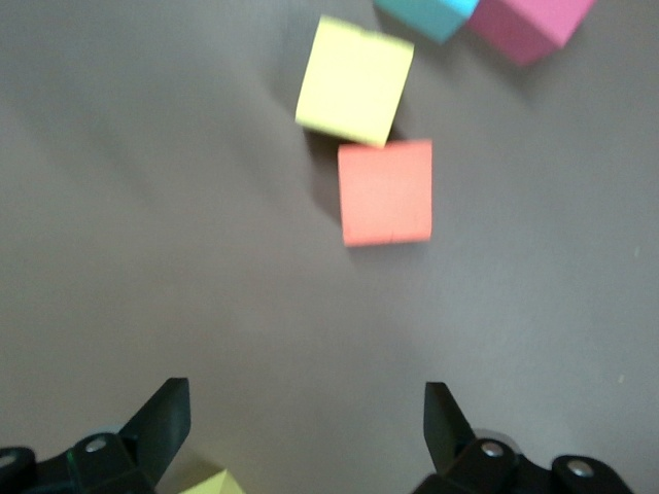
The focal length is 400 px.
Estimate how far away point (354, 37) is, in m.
0.232
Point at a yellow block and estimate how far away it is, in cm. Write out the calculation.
Position in the image: (357, 69)
Edge pixels: (337, 136), (368, 31)
Apparent size = sqrt((368 - 337)^2 + (136 - 31)^2) = 109 px
Actual size ≈ 6.3 cm
Depth = focal length * actual size / apparent size = 400 * 6.3 / 109 = 23.1 cm
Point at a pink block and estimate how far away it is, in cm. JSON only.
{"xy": [527, 30], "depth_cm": 25.0}
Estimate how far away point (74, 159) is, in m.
0.308
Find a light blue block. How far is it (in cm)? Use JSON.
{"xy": [438, 20], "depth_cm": 26.2}
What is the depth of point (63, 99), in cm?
29.7
